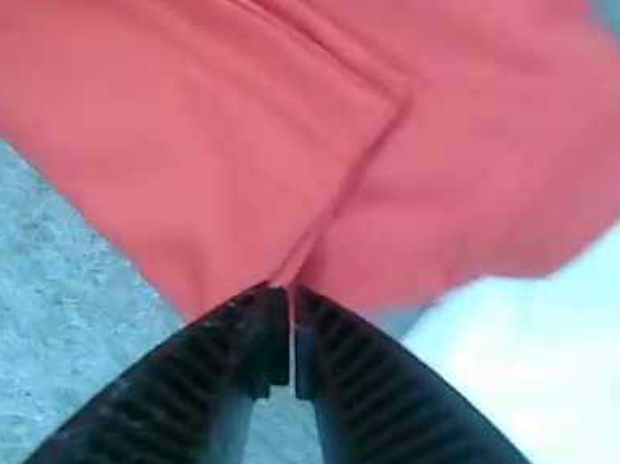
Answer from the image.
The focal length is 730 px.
Operator: If you measured straight from the spot at pixel [587, 313] to the spot at pixel [567, 278] with a ruler, what would you get?
Robot: 0.5 inches
Operator: From the viewpoint of this shot, is the spot at pixel [567, 278] under 20 inches away? Return a boolean.
Robot: true
Operator: distance camera the spot at pixel [277, 105]
Robot: 6.9 inches
Operator: What's the camera's distance to the spot at pixel [79, 451]?
Robot: 3.6 inches
Operator: If I'm looking through this camera, how far away is the spot at pixel [587, 313]?
Robot: 7.5 inches
Operator: Please report the distance between the lens and the spot at pixel [571, 374].
Robot: 7.8 inches
